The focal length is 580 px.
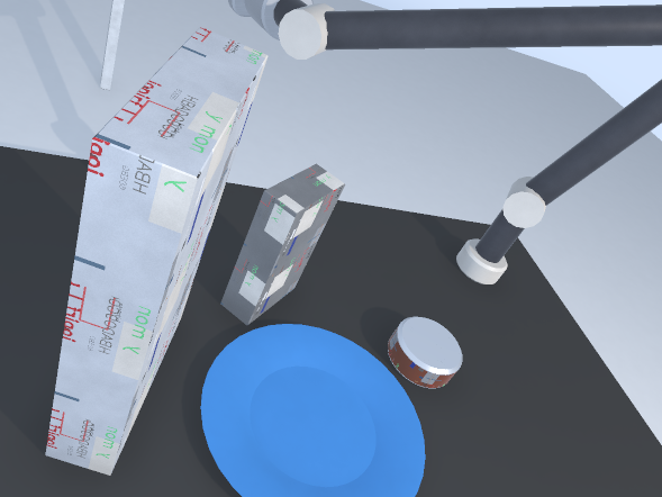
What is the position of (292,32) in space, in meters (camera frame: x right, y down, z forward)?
(-0.043, -0.244, 0.653)

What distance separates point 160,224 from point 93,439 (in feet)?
0.73

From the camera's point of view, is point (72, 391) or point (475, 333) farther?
point (475, 333)

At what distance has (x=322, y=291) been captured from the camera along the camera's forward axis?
726mm

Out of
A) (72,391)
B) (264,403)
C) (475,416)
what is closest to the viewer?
(72,391)

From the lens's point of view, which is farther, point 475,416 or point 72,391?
point 475,416

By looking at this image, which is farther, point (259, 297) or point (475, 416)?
point (475, 416)

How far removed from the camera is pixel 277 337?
624mm

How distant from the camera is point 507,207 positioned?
803mm

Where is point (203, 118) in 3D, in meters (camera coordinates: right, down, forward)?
(-0.072, -0.074, 0.328)

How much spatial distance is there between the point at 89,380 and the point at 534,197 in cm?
60.8

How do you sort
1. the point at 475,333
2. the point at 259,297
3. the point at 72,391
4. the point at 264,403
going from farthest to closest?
1. the point at 475,333
2. the point at 259,297
3. the point at 264,403
4. the point at 72,391

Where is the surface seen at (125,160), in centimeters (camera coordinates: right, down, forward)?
(-10.1, -4.3, 28.3)

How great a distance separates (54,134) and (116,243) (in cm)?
199.1

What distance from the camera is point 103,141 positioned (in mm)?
278

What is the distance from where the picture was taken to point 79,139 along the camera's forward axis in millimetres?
2088

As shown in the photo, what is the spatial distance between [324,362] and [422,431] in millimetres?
124

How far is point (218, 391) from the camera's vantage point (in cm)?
54.6

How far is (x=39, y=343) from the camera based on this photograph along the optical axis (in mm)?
526

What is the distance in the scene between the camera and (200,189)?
12.49 inches

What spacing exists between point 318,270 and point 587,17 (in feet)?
1.38

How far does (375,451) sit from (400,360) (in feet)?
0.39

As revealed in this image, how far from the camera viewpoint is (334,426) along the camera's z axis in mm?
578
